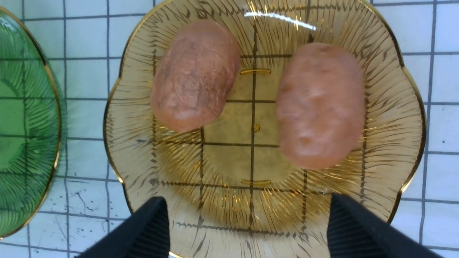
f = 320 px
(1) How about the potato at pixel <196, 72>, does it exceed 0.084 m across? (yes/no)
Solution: No.
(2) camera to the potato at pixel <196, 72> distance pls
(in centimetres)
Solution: Approximately 24.3 cm.
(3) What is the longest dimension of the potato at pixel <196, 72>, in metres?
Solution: It's about 0.092 m long.
